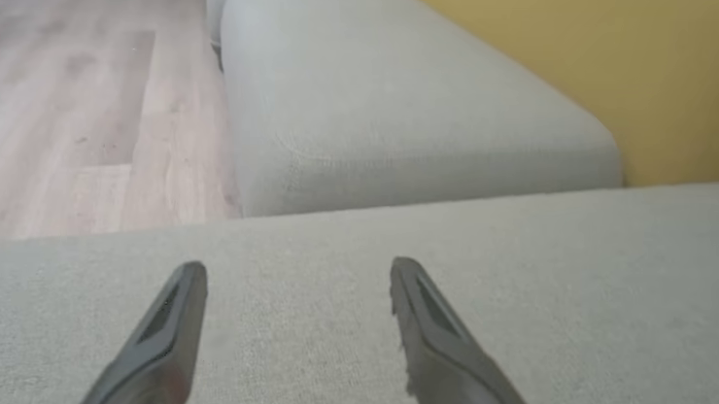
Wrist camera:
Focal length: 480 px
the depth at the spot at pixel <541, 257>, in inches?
approximately 16.8 in

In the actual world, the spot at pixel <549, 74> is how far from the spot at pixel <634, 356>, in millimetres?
approximately 771 mm

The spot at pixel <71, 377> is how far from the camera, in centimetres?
approximately 27.3 cm

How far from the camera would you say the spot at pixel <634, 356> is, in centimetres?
approximately 34.1 cm

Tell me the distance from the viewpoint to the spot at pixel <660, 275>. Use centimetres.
approximately 42.4 cm

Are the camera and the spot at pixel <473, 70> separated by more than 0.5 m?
yes

